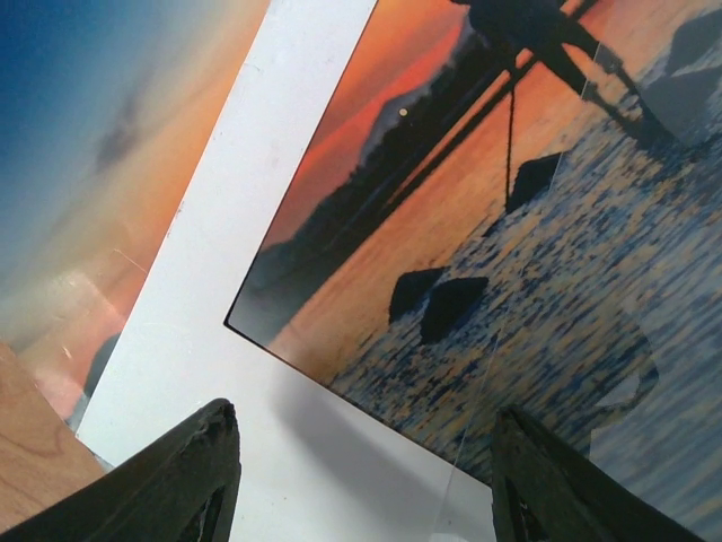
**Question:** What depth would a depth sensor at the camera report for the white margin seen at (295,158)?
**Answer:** It's roughly 11.1 cm from the lens.

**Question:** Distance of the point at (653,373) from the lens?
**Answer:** I'd estimate 9.4 cm.

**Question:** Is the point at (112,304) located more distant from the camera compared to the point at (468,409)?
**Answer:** Yes

